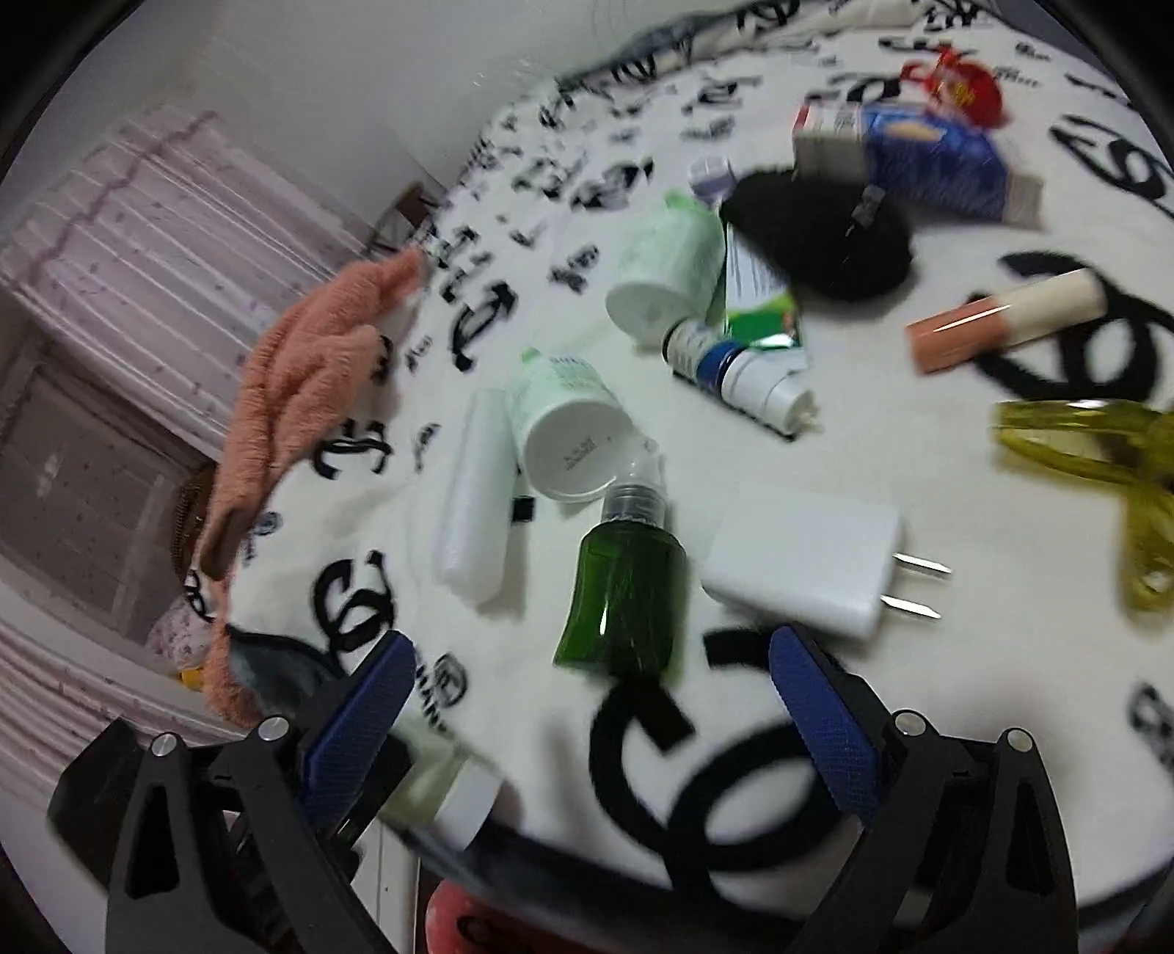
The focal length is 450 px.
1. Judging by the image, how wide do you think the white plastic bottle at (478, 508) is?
The white plastic bottle at (478, 508): about 28 mm.
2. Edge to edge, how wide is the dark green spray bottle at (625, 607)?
It's about 35 mm across.
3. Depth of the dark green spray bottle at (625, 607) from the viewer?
The depth is 135 mm.
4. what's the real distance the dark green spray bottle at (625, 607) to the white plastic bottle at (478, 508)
Approximately 81 mm.
